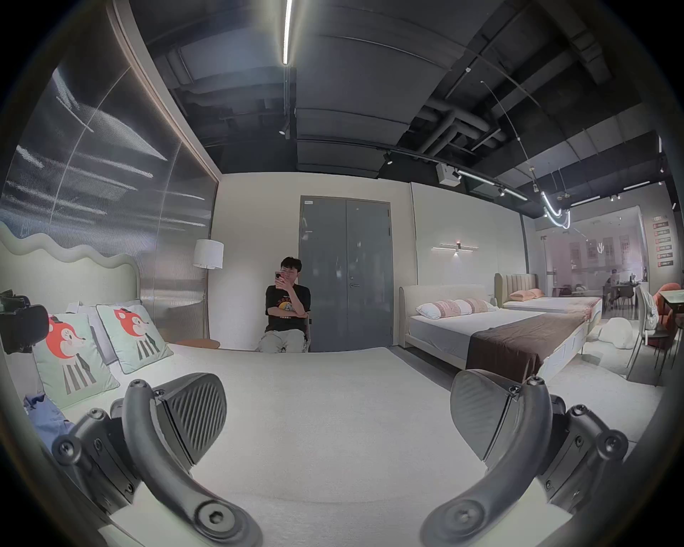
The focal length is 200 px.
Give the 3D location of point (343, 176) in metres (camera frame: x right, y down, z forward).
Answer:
(0.019, -1.608, 3.084)

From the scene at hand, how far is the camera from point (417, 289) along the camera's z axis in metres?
2.995

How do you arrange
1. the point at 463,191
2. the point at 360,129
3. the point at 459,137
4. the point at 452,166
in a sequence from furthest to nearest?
the point at 463,191
the point at 459,137
the point at 452,166
the point at 360,129

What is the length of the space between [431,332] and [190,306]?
9.840 feet

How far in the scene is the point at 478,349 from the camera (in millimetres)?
1426

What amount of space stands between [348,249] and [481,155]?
3.507 metres

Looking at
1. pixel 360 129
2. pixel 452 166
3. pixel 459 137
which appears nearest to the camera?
pixel 360 129

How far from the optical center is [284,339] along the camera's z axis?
152.2 cm

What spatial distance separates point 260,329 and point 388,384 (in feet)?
7.625

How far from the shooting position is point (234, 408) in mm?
556

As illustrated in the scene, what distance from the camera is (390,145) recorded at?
2303 mm

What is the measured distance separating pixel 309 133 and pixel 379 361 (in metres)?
2.541

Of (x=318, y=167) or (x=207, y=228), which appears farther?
(x=318, y=167)

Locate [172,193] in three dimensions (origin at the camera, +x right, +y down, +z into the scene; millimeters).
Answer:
(-1840, -877, 1573)

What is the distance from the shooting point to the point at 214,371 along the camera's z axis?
0.830m

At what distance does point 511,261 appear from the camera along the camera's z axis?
142.88 inches

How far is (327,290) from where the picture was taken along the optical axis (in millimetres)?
2941

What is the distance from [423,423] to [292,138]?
9.813 ft

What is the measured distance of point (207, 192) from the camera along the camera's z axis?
7.986 ft

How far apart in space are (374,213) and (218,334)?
9.917 ft

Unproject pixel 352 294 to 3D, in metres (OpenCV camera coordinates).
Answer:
(0.150, 0.295, 2.999)

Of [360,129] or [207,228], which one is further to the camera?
[207,228]
